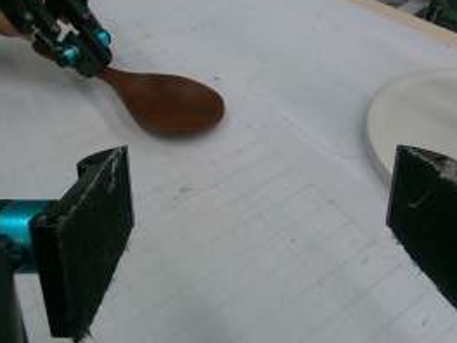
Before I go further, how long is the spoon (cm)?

9.2

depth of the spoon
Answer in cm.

32.5

